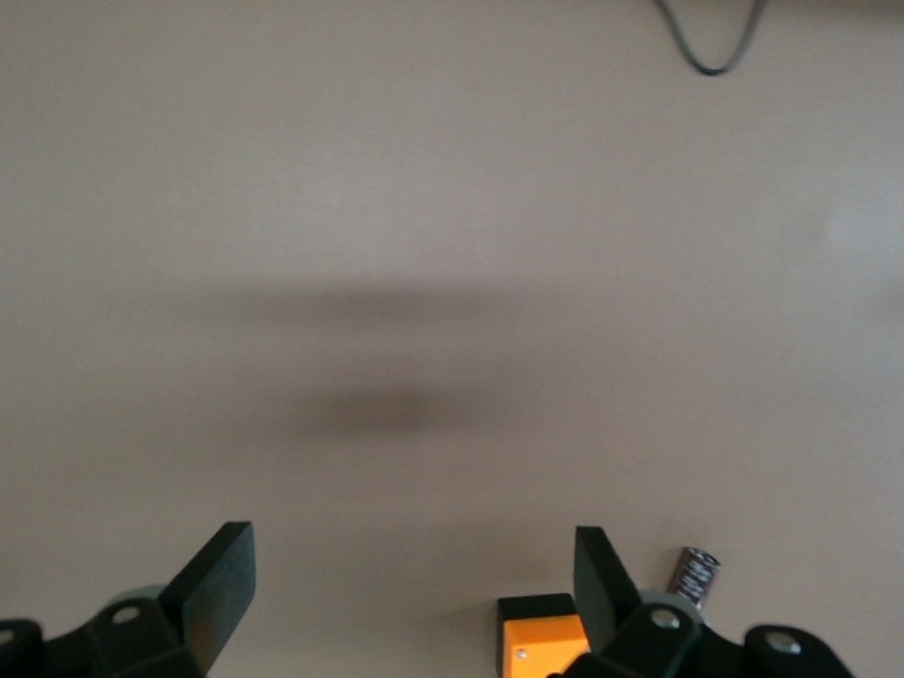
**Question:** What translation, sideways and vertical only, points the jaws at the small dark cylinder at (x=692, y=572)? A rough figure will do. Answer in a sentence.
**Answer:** Adjust 0.23 m right and 0.19 m down.

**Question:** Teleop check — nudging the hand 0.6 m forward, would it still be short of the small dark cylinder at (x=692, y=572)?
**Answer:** no

